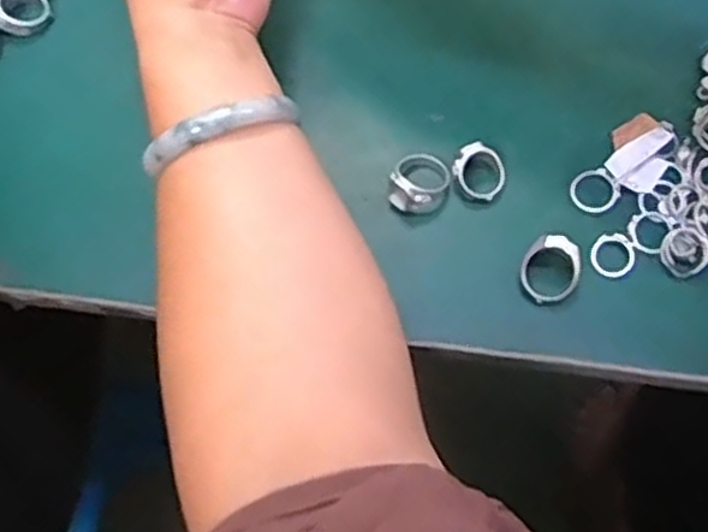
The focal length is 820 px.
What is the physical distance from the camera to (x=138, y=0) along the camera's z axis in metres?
0.348

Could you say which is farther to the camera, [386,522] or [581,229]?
[581,229]

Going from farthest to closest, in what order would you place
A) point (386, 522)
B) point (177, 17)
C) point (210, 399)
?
point (177, 17) > point (210, 399) > point (386, 522)

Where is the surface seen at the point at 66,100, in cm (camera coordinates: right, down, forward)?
(-14.0, -8.2, 41.6)

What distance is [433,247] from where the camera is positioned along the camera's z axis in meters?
0.374

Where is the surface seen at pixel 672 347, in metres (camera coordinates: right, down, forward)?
(0.140, 0.036, 0.353)

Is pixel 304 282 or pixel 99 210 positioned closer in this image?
pixel 304 282

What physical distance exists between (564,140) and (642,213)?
0.051 metres

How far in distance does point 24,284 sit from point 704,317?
29.8 centimetres

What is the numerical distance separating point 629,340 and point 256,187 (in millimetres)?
174

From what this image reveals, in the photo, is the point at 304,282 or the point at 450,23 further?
the point at 450,23

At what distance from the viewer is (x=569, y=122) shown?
38.7 centimetres

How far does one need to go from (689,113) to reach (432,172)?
13.1cm

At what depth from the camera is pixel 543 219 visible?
37.5 centimetres

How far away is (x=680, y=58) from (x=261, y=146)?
219 millimetres

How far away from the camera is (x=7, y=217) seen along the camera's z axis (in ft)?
1.267

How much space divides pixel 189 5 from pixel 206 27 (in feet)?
0.036

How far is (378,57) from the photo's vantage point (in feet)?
1.340

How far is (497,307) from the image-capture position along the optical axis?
1.187 ft

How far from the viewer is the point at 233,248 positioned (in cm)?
30.8

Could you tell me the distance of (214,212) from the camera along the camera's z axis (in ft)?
1.033

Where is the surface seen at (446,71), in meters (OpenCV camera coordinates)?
(0.046, -0.097, 0.403)

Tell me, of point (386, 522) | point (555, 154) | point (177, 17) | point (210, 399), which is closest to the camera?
point (386, 522)
